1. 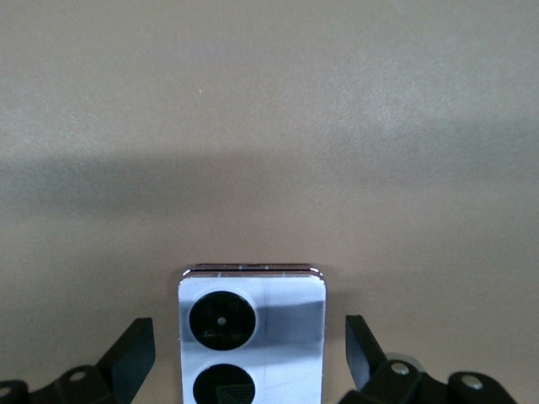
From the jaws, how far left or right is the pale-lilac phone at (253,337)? Right by 0.002 m
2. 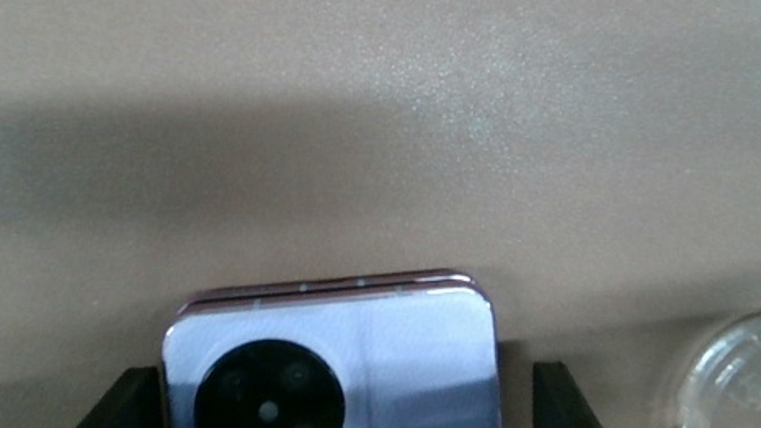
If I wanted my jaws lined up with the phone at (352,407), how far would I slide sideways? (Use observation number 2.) Right by 0.002 m
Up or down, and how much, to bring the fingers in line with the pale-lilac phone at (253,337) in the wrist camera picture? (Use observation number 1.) Down by 0.005 m
